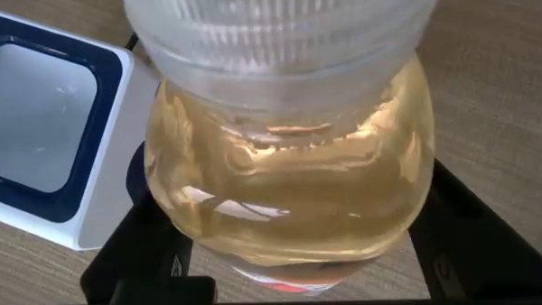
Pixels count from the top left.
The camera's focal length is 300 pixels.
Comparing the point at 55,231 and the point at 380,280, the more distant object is the point at 380,280.
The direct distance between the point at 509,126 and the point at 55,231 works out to 0.28 meters.
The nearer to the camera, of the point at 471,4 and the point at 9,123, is the point at 9,123.
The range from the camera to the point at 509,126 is 0.20 meters.
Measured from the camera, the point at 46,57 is 0.15 meters away.
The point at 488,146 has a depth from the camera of 0.20 meters.
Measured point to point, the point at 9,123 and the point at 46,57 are 0.04 meters apart.
